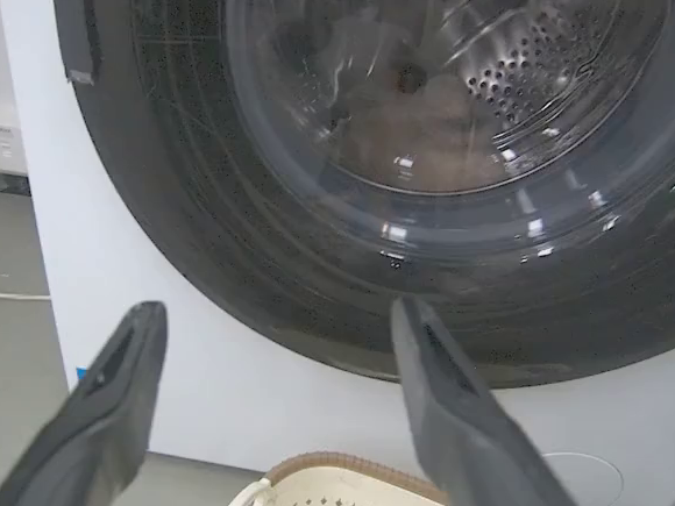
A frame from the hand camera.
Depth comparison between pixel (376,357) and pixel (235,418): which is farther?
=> pixel (235,418)
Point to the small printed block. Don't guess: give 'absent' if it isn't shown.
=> absent
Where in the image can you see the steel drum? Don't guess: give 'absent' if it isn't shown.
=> (534,70)
